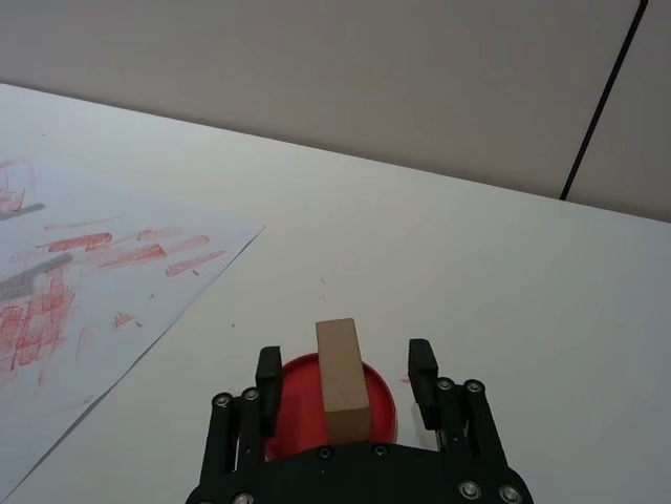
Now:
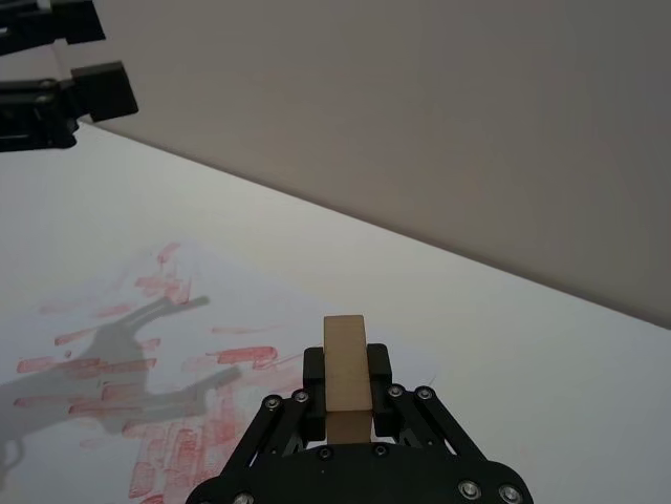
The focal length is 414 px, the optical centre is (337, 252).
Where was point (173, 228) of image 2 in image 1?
[6, 150]
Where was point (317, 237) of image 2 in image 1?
[163, 143]
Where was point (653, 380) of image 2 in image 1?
[451, 214]
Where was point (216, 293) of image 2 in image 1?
[52, 198]
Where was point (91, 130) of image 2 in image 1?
out of view
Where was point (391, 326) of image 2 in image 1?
[227, 203]
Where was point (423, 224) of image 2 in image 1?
[267, 119]
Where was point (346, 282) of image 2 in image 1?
[188, 175]
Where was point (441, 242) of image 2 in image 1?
[286, 135]
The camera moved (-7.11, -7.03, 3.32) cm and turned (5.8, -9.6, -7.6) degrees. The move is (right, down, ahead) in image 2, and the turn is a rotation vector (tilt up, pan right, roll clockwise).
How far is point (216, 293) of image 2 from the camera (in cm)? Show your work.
Same point in image 1: (52, 198)
Lens distortion: small
Corrected for the turn = (52, 198) rotated by (-5.8, 9.6, 7.6) degrees = (153, 214)
Parallax in y = 214 − 293 = -79 px
Pixels from centre = 214 − 252 = -38 px
Depth = (focal length × move down − pixels from centre × move ahead) ÷ parallax = (414 × (-7.03) − (-38) × 3.32) ÷ (-79) = (-2910.42 − (-126.16)) ÷ (-79) = -2784.26 ÷ (-79) = 35.2 cm
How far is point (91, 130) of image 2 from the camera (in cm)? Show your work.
Same point in image 1: out of view, so can't triangulate
Estimated depth ≈ 68.3 cm
